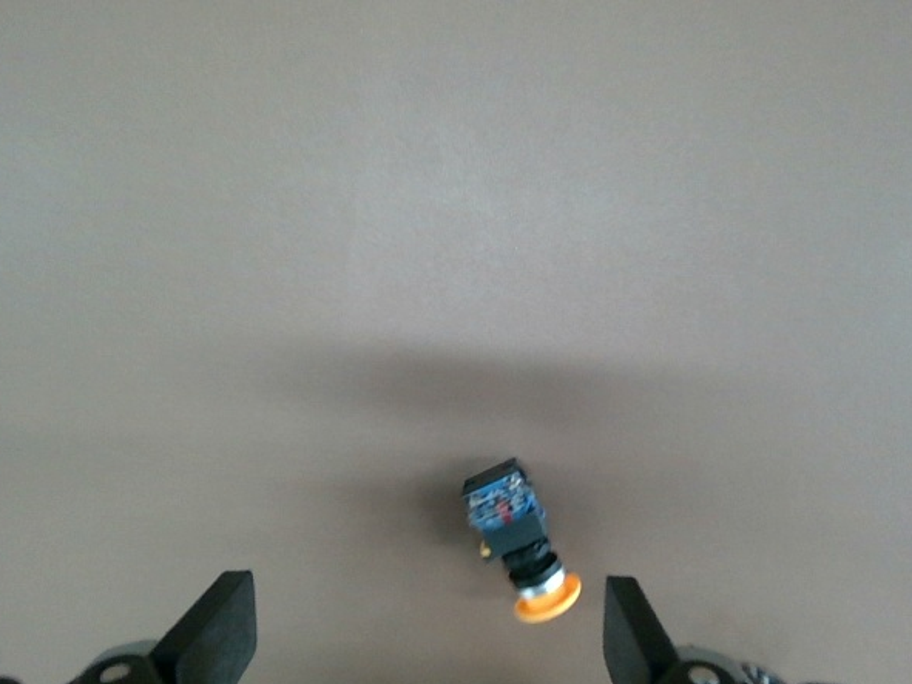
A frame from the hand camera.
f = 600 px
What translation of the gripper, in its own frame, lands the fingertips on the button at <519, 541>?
right: 1.4 in, down: 1.7 in, forward: 5.4 in
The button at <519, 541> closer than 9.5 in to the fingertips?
yes
